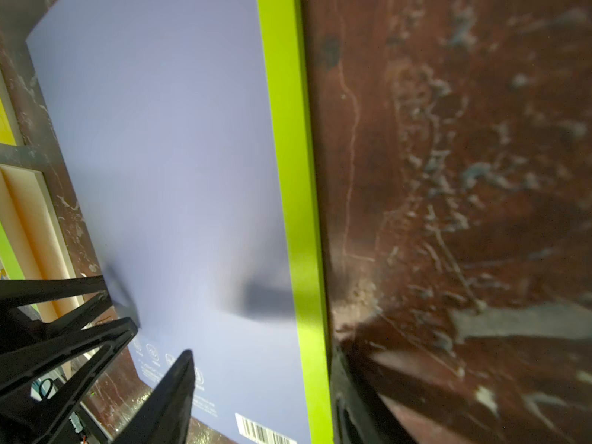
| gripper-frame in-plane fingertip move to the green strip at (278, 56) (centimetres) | right: 0.4 / up: 9.5 |
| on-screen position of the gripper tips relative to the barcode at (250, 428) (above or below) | above |
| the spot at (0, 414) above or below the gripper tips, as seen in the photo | below |
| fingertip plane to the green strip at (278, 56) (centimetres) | 2.0 |
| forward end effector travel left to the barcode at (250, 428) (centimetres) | 1.1 |
